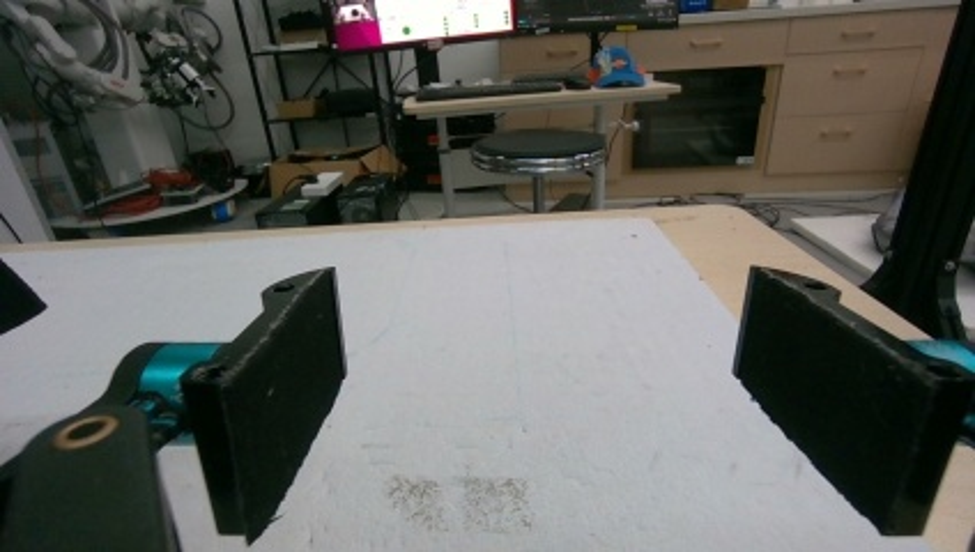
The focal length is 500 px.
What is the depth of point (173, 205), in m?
2.655
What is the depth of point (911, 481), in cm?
6.7
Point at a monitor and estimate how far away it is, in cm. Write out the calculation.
Pixel: (373, 24)
Edge pixels: (332, 25), (513, 25)
Size in the image = 513 − 332 = 181 px
True size ≈ 59.9 cm
Depth = focal length × true size ÷ size in the image = 500 × 59.9 ÷ 181 = 165.5 cm
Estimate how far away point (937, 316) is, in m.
1.021
